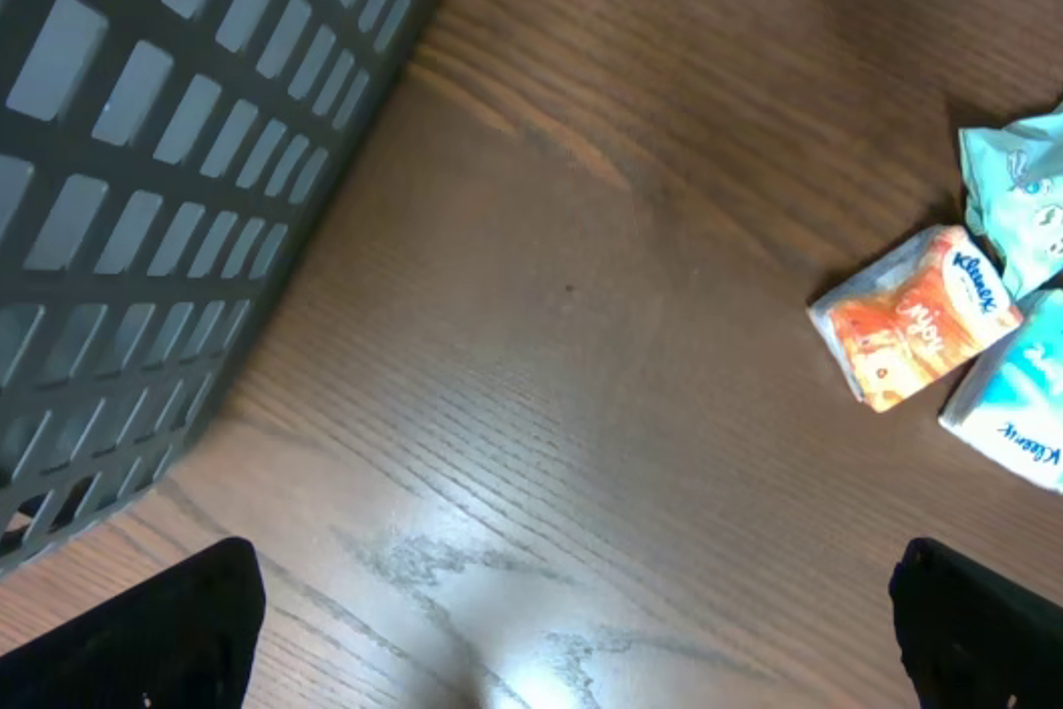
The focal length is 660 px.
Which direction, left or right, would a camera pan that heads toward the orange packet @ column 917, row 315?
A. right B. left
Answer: A.
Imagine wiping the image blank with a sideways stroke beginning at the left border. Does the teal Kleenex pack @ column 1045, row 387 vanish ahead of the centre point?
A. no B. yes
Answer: A.
